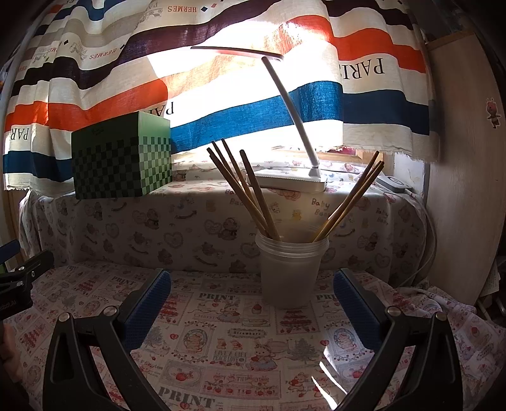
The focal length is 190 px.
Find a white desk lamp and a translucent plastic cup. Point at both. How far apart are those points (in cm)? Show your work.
White desk lamp: pixel (299, 180), depth ≈ 27.9 cm
Translucent plastic cup: pixel (288, 266), depth ≈ 21.9 cm
Offset in the image plane ≈ 11.3 cm
Depth offset = 27.9 - 21.9 = 6.0 cm
Total distance = √(offset in the image plane² + depth offset²) = √(11.3² + 6.0²) = 12.8 cm
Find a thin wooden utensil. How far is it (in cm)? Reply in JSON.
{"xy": [334, 216], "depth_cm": 21.1}
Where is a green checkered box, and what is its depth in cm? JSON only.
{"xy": [120, 156], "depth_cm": 24.0}
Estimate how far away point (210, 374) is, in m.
0.139
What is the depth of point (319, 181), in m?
0.270
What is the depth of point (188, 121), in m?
0.376
